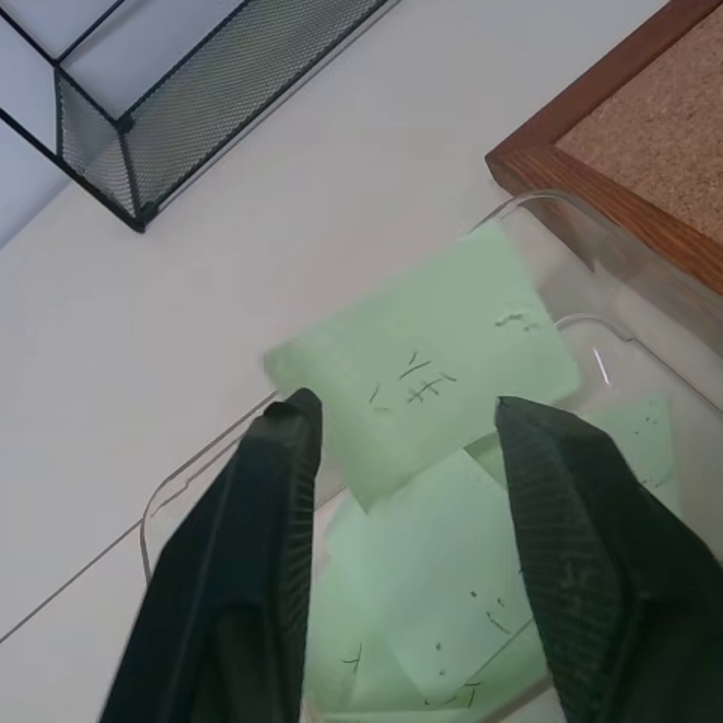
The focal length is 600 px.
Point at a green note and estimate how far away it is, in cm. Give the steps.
Position in the image: (408, 369)
Opposite edges: (379, 291), (469, 442)
Size in the image = √((469 - 379)² + (442 - 291)²) = 176 px
Real size ≈ 5.2 cm
Depth = focal length × real size / size in the image = 600 × 5.2 / 176 = 17.7 cm
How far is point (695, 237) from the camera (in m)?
0.171
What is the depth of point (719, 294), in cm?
16.0
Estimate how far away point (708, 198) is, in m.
0.176
